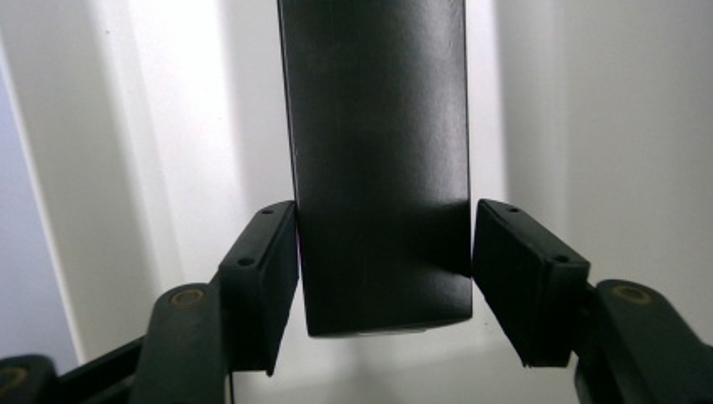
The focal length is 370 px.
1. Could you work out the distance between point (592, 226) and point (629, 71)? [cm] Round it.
approx. 7 centimetres
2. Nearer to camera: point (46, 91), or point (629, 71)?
point (46, 91)
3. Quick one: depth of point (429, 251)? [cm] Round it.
approx. 9 centimetres
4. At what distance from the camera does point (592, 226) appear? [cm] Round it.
approx. 16 centimetres
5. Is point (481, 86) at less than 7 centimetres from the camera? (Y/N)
N
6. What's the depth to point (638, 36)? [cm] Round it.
approx. 14 centimetres
